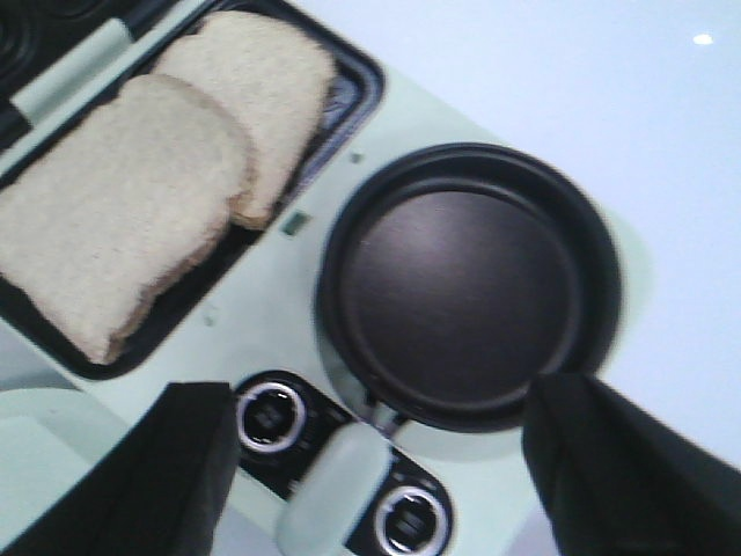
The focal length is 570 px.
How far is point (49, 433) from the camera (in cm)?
32.4
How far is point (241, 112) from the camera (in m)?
0.334
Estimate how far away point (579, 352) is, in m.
0.307
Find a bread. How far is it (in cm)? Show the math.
Position in the image: (124, 205)
Edge pixels: (32, 301), (219, 108)
Size in pixels = sqrt((219 - 32)^2 + (301 - 108)^2) = 269 px
True size: about 13.4 cm
Depth = focal length * true size / size in pixels = 570 * 13.4 / 269 = 28.4 cm
